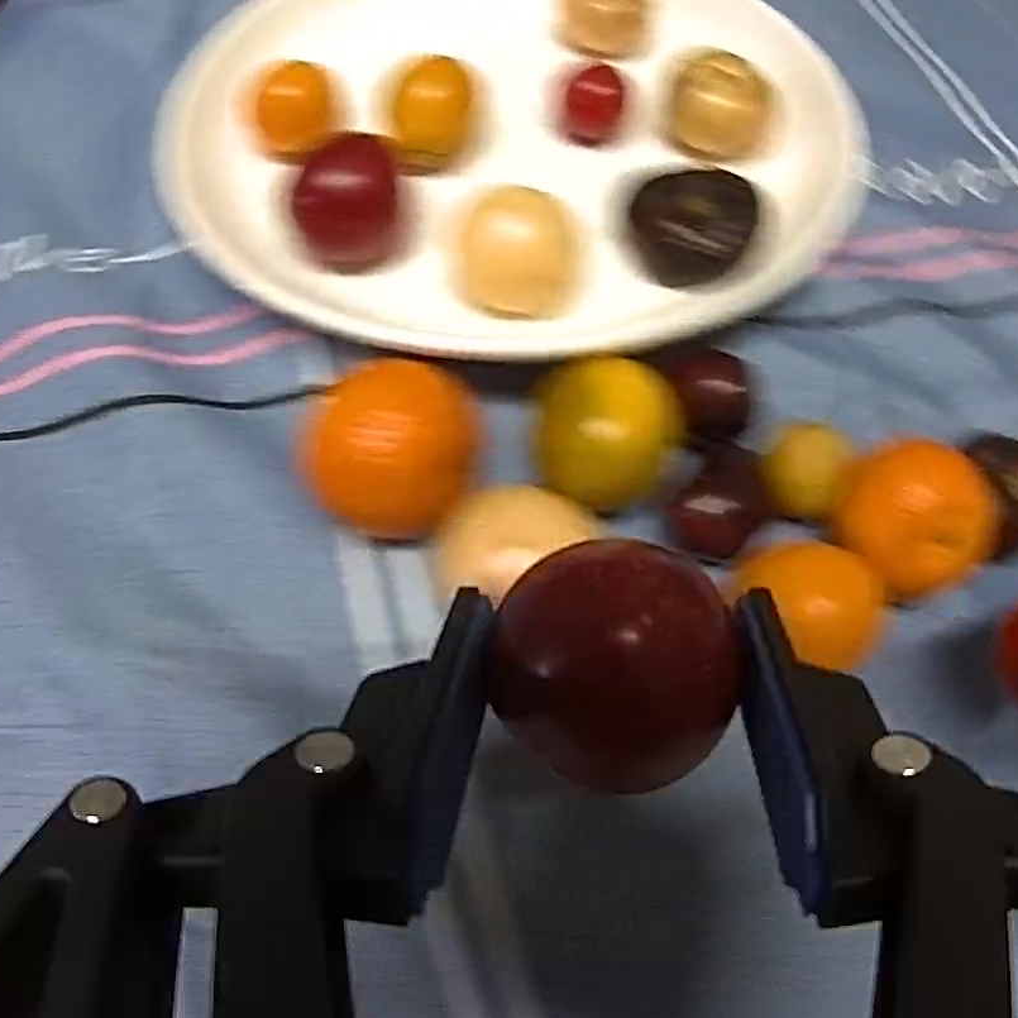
Q1. Let me know whether the red fruit at [612, 658] exceeds 2 centimetres in width.
(a) Yes (b) No
A1. (a) Yes

Q2. Looking at the picture, what's the actual width of the yellow fruit at [606, 435]?
(a) 7.1 centimetres (b) 1.0 centimetres (c) 1.9 centimetres (d) 3.7 centimetres
A2. (d) 3.7 centimetres

Q3. Out of the red fruit at [612, 658] and the yellow fruit at [606, 435], which is closer in?
(a) the red fruit (b) the yellow fruit
A3. (a) the red fruit

Q4. Estimate how far the yellow fruit at [606, 435] lies from the red fruit at [612, 658] in the physical scene.
(a) 16.8 centimetres (b) 10.0 centimetres
A4. (b) 10.0 centimetres

